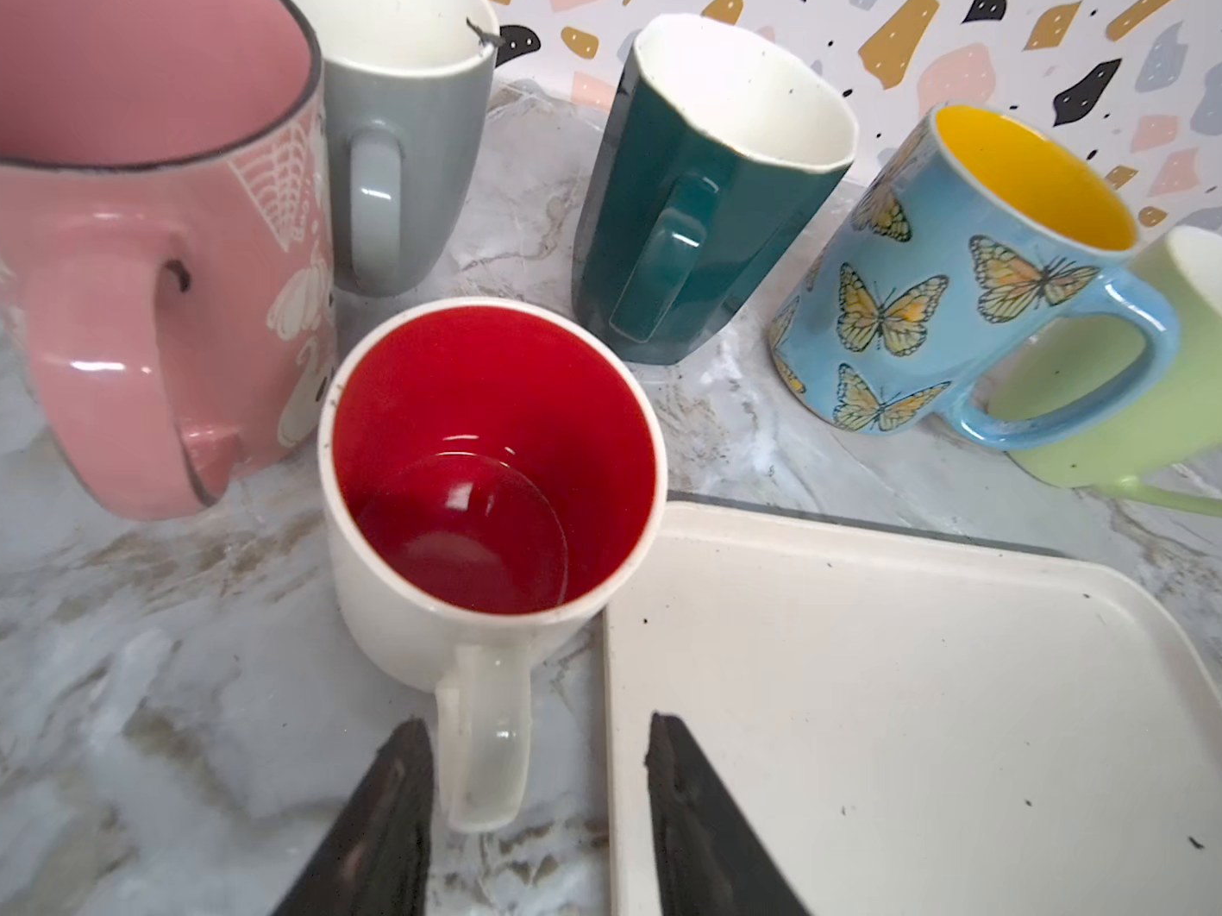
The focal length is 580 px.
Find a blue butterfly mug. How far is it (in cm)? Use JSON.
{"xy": [982, 241], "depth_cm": 20.4}
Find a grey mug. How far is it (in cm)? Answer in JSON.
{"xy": [402, 19], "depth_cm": 21.6}
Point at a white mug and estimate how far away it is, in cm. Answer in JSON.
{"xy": [494, 479], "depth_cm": 20.9}
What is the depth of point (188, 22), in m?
0.149
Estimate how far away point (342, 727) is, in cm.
17.1
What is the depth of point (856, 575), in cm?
24.1
